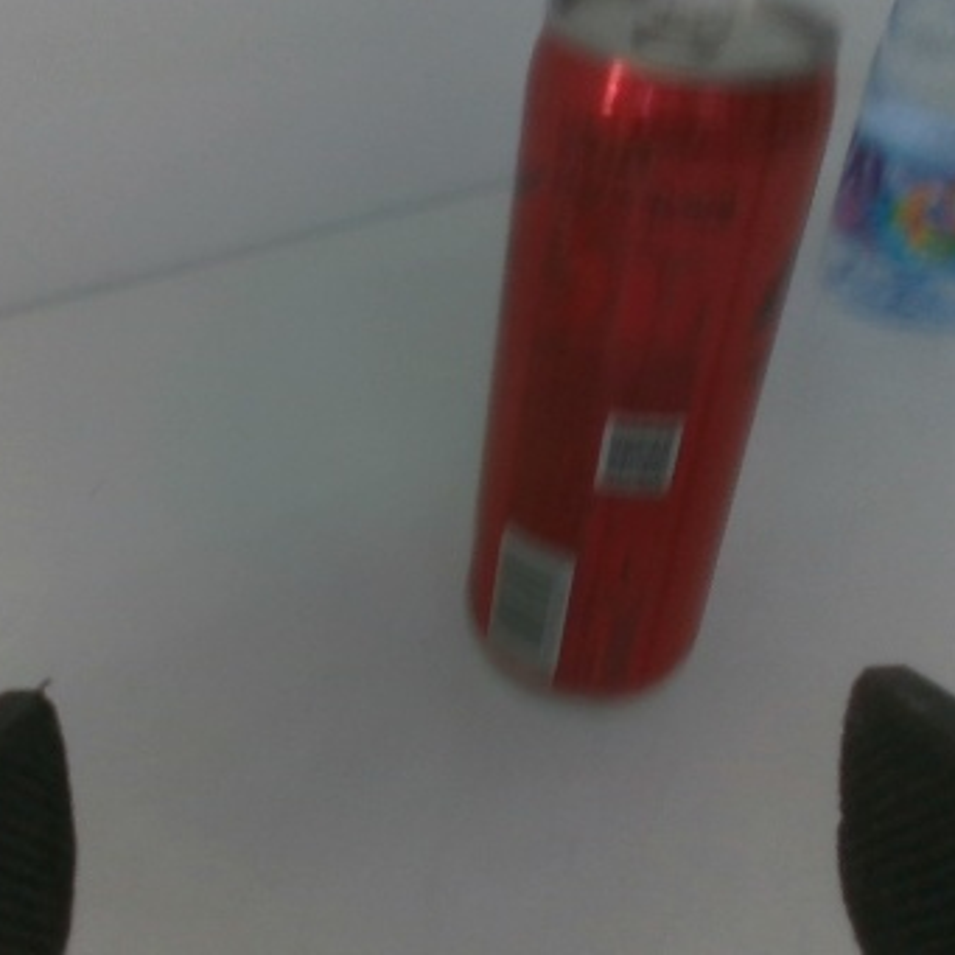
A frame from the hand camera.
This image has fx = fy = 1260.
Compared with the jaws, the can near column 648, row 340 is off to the right.
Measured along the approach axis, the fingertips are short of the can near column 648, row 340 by 13 cm.
